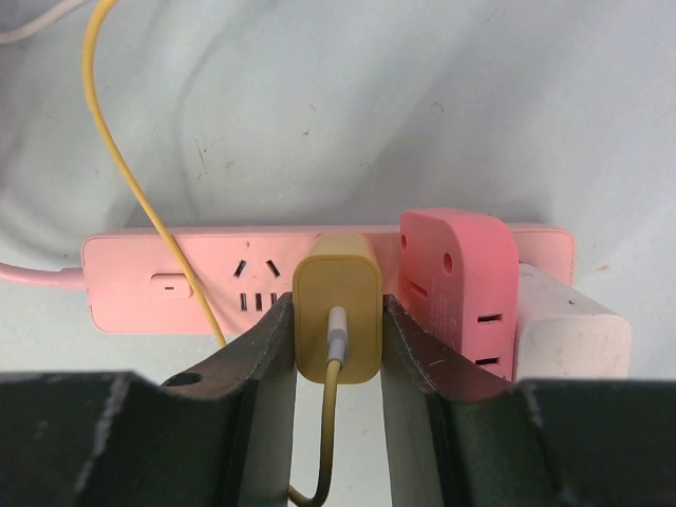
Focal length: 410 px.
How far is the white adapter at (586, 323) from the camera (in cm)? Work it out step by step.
Actual size ≈ 3.2 cm
Edges: (518, 322), (628, 324)
Size in pixels = √((628 − 518)² + (324 − 322)²) = 110 px
Depth = focal length × actual size ÷ size in pixels = 410 × 3.2 ÷ 110 = 11.9 cm
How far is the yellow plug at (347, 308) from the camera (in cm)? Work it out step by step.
Actual size ≈ 2.7 cm
Edges: (294, 308), (381, 308)
Size in pixels = 381 − 294 = 87 px
Depth = focal length × actual size ÷ size in pixels = 410 × 2.7 ÷ 87 = 12.7 cm
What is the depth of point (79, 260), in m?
0.197
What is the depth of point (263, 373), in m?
0.079
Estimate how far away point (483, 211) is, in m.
0.186
